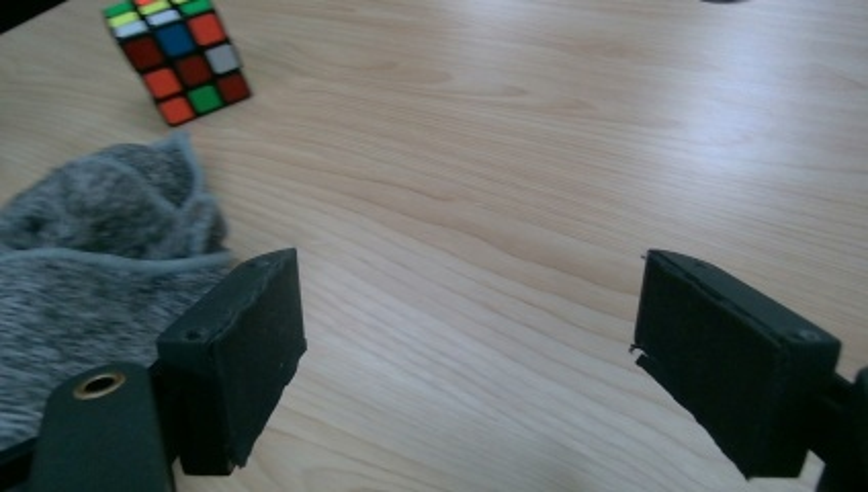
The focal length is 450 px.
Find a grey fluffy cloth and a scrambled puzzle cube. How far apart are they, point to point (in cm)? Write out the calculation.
Grey fluffy cloth: at (113, 230), depth ≈ 16.8 cm
Scrambled puzzle cube: at (170, 33), depth ≈ 24.7 cm
Difference in the image plane ≈ 11.6 cm
Depth difference = 24.7 - 16.8 = 7.9 cm
Straight-line distance = √(difference in the image plane² + depth difference²) = √(11.6² + 7.9²) = 14.0 cm
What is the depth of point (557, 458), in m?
0.14
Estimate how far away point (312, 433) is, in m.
0.16
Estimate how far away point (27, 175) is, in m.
0.27
